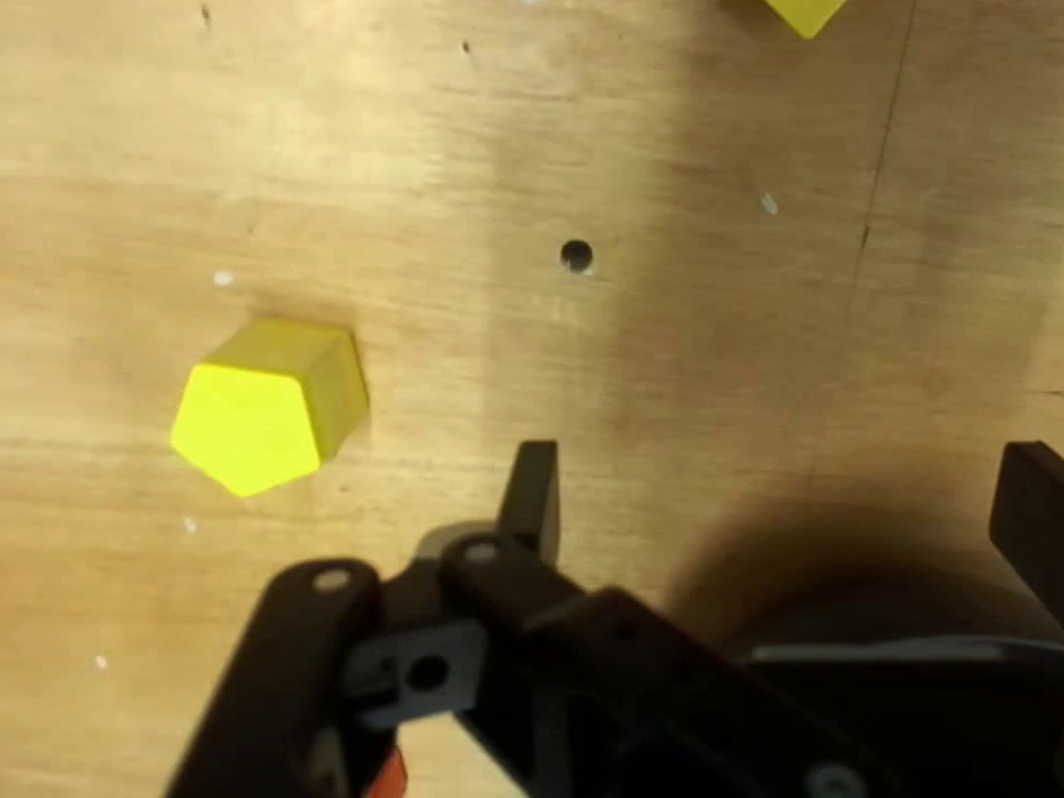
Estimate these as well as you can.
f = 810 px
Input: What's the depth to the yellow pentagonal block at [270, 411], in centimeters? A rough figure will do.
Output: Roughly 21 centimeters from the viewpoint.
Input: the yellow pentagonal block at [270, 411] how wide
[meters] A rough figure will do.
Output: Around 0.06 meters across.
